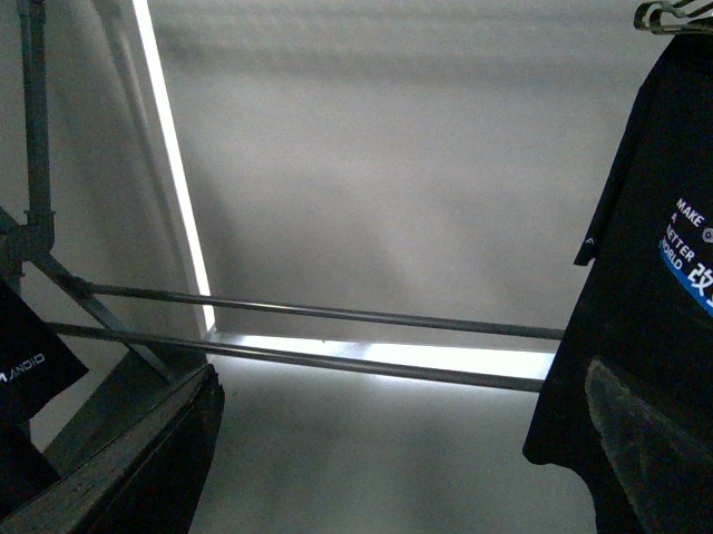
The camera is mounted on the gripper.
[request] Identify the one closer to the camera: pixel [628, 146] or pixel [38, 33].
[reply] pixel [628, 146]
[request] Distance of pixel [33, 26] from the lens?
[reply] approximately 89.1 cm
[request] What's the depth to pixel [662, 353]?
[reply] approximately 58.2 cm
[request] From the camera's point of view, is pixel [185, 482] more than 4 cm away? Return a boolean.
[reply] true
